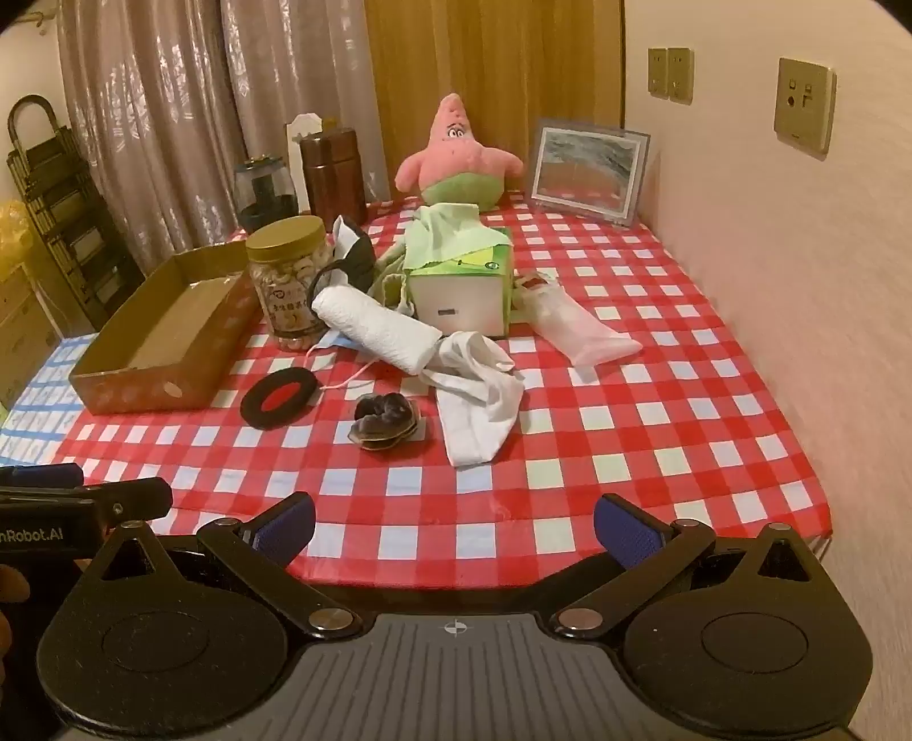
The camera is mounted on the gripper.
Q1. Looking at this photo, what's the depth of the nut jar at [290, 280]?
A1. Approximately 41.4 centimeters

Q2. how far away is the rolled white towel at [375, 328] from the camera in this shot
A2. Approximately 36.2 centimeters

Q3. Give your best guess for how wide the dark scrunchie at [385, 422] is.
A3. Approximately 5.4 centimeters

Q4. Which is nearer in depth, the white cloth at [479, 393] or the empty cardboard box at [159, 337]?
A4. The white cloth

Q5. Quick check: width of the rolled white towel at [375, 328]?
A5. Approximately 4.4 centimeters

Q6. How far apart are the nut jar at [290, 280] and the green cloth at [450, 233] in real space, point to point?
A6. Approximately 18.0 centimeters

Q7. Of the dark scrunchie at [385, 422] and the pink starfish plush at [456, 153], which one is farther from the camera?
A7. The pink starfish plush

